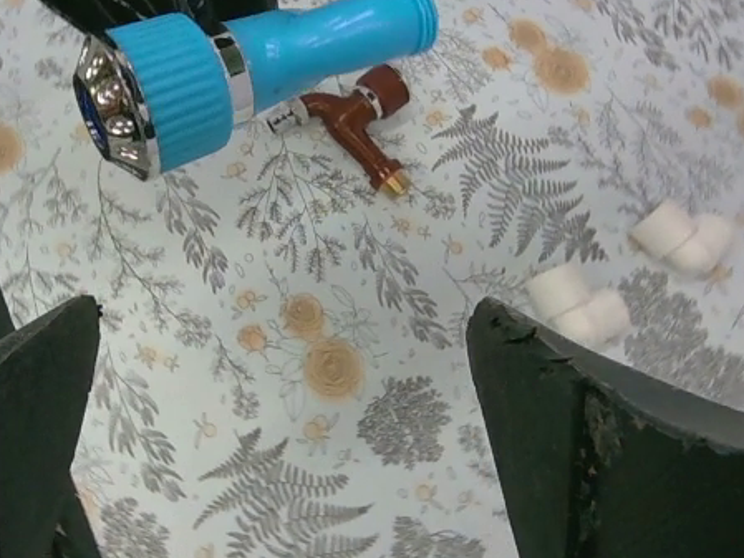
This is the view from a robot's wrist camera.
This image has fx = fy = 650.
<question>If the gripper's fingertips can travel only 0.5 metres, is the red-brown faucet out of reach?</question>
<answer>No.</answer>
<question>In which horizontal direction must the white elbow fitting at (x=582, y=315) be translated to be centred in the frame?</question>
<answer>left</answer>
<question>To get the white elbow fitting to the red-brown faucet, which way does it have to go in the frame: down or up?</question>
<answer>up</answer>
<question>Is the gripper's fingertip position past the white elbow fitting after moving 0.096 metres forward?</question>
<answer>No.</answer>
